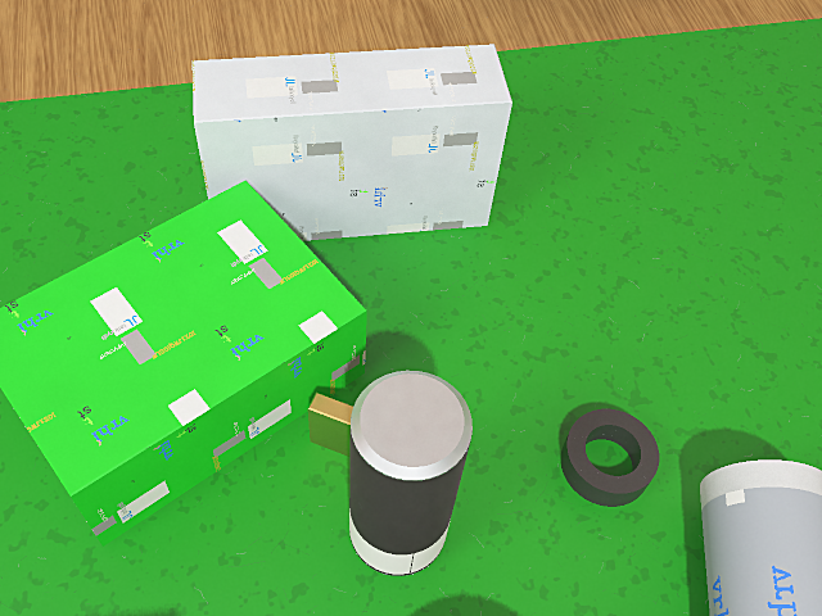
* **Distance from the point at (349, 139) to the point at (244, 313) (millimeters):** 126mm
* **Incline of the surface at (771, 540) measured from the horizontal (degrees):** 23 degrees
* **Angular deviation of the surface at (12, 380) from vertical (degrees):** 90 degrees
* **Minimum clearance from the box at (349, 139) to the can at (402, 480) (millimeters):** 182mm
